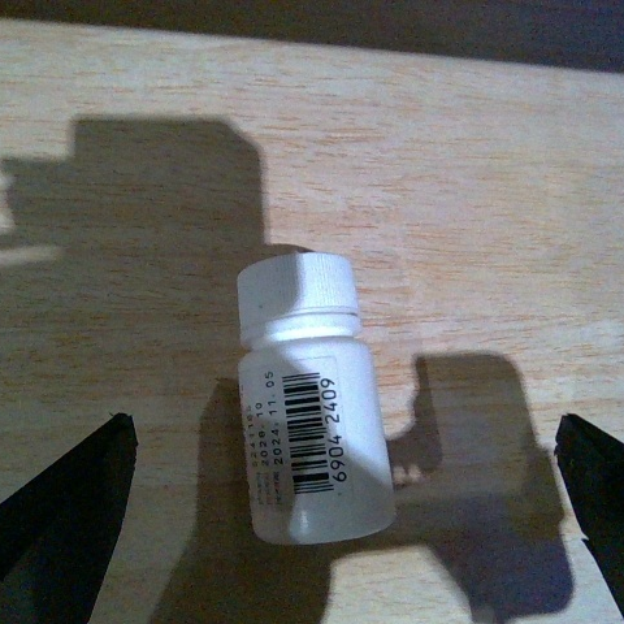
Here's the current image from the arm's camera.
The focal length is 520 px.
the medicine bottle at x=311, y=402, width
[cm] roughly 2.7 cm
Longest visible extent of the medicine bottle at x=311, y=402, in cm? About 5.4 cm.
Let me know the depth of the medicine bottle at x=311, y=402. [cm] Maybe 9.7 cm.
